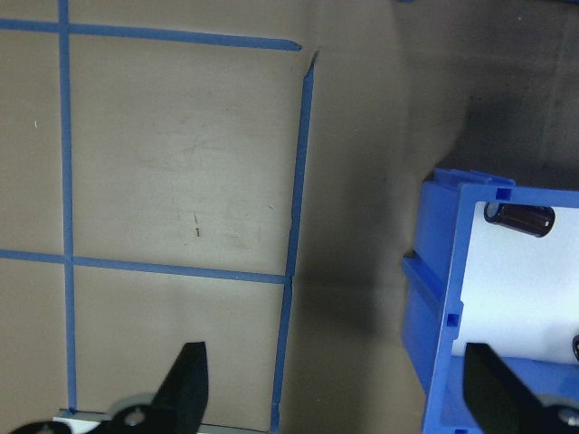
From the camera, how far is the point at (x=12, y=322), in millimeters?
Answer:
472 mm
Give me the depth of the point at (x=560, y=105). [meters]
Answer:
0.406 m
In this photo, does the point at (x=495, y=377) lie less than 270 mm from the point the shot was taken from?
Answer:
Yes
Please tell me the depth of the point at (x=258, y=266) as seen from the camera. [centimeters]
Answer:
45.0 cm
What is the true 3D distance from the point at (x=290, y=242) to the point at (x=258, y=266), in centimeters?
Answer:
4.4 cm
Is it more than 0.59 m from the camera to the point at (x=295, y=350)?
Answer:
No
